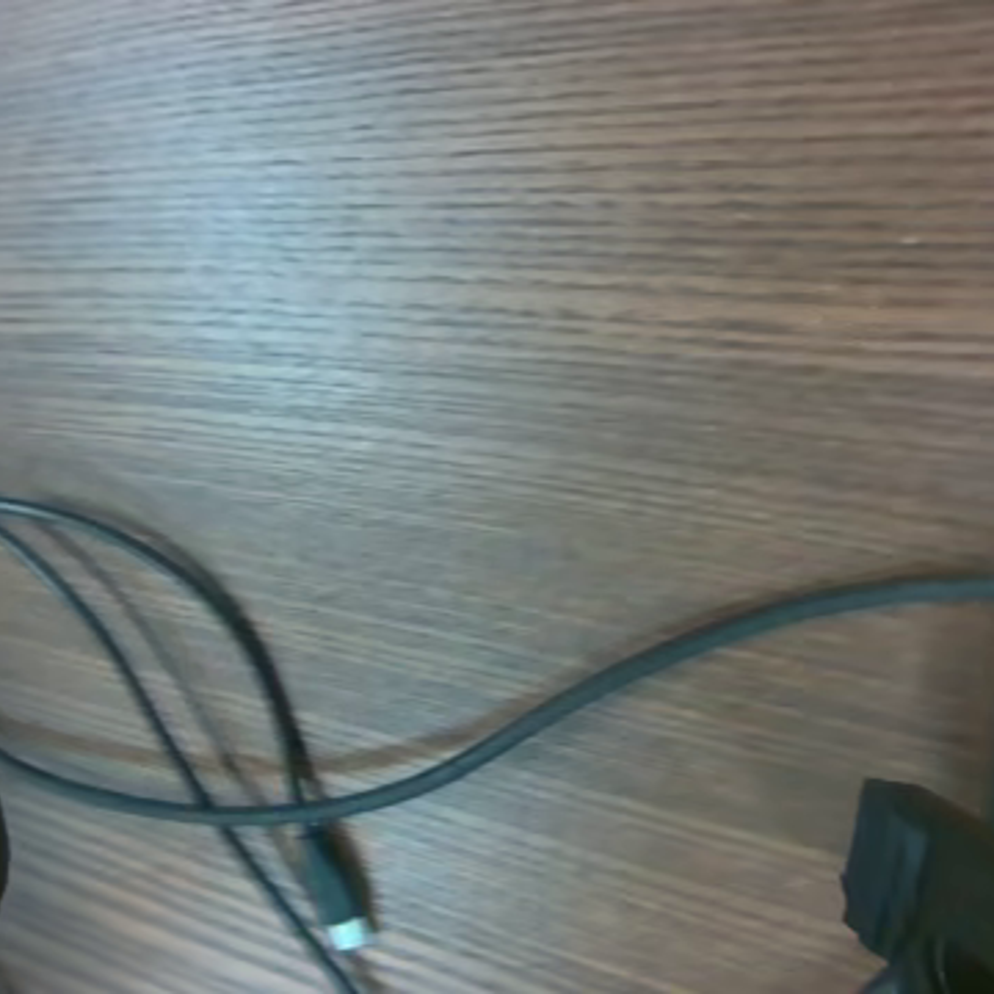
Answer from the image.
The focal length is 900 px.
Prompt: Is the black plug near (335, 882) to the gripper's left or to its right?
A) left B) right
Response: A

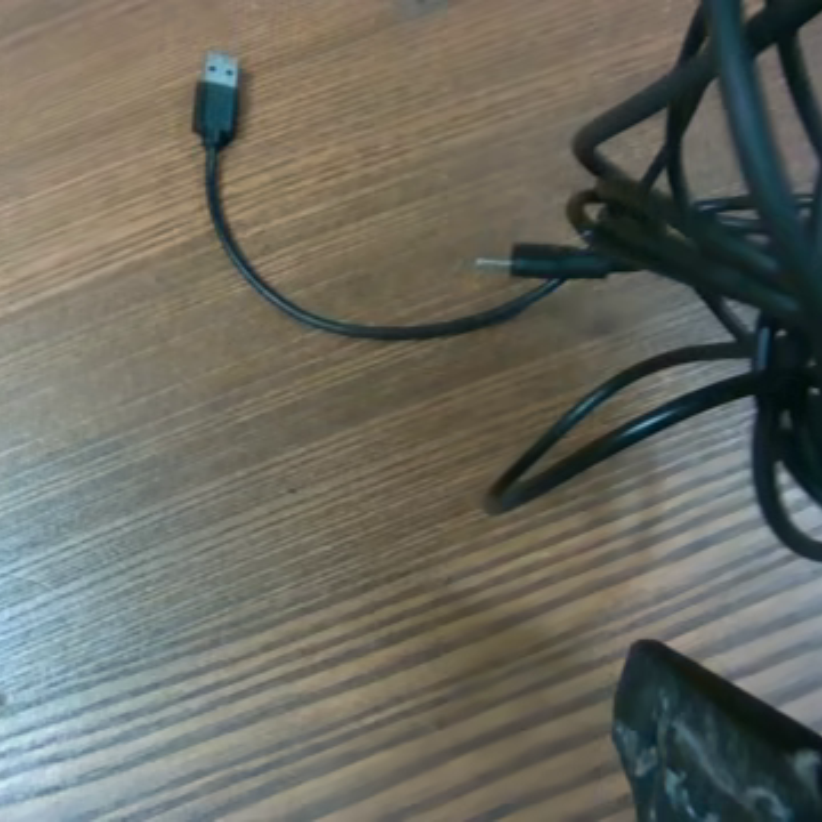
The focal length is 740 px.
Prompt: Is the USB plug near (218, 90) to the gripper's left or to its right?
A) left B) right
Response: A

